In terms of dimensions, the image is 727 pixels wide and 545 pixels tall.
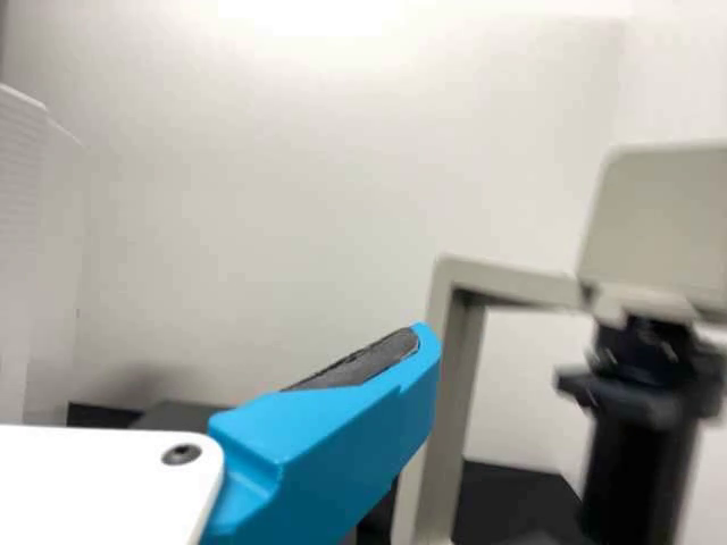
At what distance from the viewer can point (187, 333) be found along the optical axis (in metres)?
1.061

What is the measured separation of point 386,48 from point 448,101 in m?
0.159

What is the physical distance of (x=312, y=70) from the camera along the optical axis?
101.5cm

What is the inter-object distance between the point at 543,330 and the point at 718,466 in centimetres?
36.6

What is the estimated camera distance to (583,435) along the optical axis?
3.352ft

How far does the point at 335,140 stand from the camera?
3.346 ft

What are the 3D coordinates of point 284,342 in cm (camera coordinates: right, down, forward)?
(-16.1, 14.5, 105.0)

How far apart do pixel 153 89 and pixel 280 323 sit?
53.5cm

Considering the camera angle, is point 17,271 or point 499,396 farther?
point 499,396

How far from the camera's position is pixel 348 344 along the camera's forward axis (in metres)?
1.044

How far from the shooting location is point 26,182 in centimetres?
45.4

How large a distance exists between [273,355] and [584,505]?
866mm

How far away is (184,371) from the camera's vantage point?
3.500 feet

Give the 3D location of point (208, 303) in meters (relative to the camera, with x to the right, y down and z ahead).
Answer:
(-0.318, 0.066, 1.055)

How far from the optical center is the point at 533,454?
1031 millimetres

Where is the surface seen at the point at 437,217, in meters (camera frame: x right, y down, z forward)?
(0.149, -0.108, 1.018)

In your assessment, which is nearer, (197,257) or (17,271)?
(17,271)

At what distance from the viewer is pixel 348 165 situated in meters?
1.021

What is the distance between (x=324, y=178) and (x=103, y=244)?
47.5cm

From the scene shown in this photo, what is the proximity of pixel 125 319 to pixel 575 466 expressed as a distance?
0.960 m
